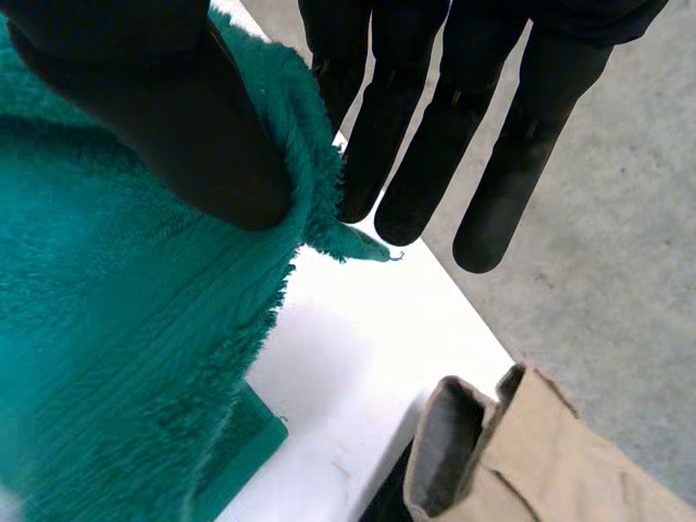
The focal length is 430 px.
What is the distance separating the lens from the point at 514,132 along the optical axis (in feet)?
0.395

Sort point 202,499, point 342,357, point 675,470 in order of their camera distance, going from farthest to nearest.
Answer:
1. point 675,470
2. point 342,357
3. point 202,499

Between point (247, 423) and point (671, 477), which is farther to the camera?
point (671, 477)

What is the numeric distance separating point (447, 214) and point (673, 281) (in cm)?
29.8

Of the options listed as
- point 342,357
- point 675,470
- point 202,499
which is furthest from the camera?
point 675,470

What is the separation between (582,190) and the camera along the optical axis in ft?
1.817

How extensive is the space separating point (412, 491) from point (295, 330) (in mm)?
178

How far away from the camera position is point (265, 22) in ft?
2.454

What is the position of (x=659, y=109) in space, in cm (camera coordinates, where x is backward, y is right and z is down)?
(-49.1, 36.5, -17.1)

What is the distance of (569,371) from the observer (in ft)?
1.997

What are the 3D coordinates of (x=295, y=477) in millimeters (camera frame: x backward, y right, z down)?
(-297, -34, 154)

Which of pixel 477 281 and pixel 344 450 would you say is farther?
pixel 477 281

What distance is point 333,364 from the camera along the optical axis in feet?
1.265

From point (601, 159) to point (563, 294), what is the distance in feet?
0.606

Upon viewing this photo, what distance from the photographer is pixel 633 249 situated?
0.533 metres

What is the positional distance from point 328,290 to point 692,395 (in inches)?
18.77

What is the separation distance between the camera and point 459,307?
2.049 feet

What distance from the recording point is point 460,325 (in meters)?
0.594

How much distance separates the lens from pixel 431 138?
0.128m

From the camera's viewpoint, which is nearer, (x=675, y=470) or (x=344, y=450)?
(x=344, y=450)

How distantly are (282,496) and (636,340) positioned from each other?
502 mm

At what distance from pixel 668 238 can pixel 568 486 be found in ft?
1.331

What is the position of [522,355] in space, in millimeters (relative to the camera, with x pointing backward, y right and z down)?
(-642, 268, 147)
